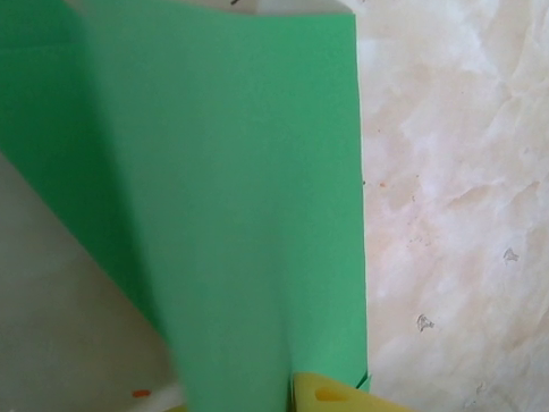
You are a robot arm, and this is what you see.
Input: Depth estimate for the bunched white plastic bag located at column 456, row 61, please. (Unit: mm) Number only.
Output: not in the image
Input: Locate a folded green paper and estimate the distance from the camera (mm).
Output: column 239, row 179, 82 mm
Input: Does the spot at pixel column 229, row 120 appear deeper in the image than the spot at pixel column 322, row 199?
Output: no
